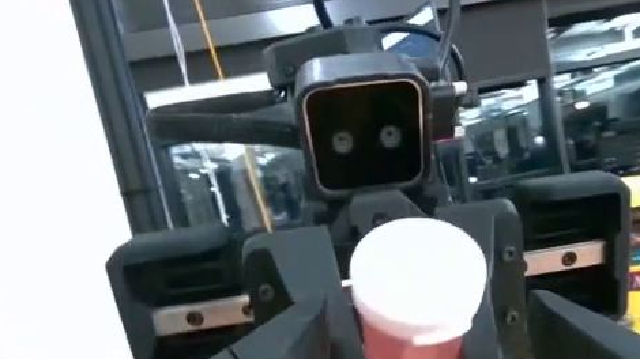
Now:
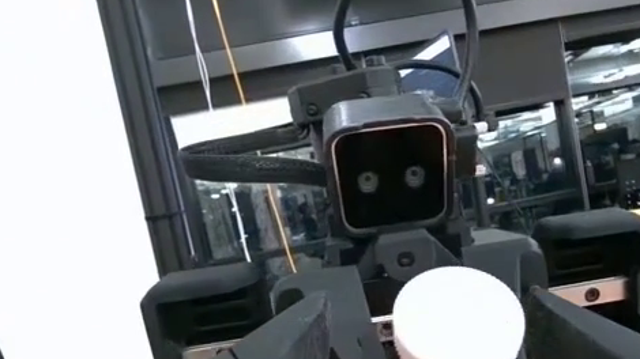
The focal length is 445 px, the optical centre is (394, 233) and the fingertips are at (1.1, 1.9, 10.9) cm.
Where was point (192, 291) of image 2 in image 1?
[160, 252]
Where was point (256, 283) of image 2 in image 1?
[228, 245]
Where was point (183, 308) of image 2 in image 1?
[152, 270]
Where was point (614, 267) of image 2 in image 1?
[592, 230]
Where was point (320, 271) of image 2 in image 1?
[290, 231]
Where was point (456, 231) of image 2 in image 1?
[433, 194]
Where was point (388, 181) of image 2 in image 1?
[363, 141]
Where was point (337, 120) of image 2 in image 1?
[309, 75]
